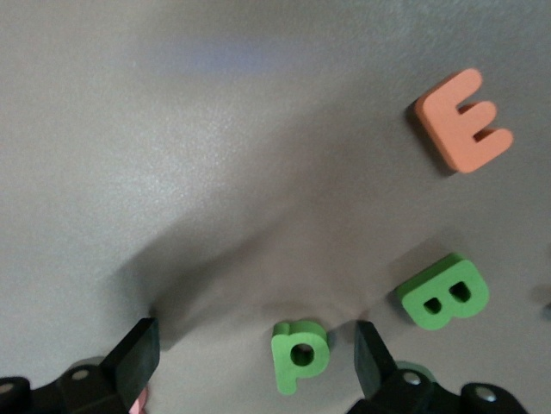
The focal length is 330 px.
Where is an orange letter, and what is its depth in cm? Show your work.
Pixel: (467, 146)
Endpoints: (441, 82), (488, 162)
Size in pixels = √((488 − 441)² + (162 − 82)²) = 93 px
Real size ≈ 3.3 cm
Distance = focal length × real size / size in pixels = 330 × 3.3 / 93 = 11.7 cm
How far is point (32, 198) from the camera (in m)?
0.133
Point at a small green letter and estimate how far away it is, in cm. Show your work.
Pixel: (299, 342)
Endpoints: (274, 360), (329, 352)
Size in pixels = √((329 − 274)² + (360 − 352)²) = 56 px
Real size ≈ 2.4 cm
Distance = focal length × real size / size in pixels = 330 × 2.4 / 56 = 14.1 cm
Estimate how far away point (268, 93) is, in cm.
11.9
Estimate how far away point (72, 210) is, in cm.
13.4
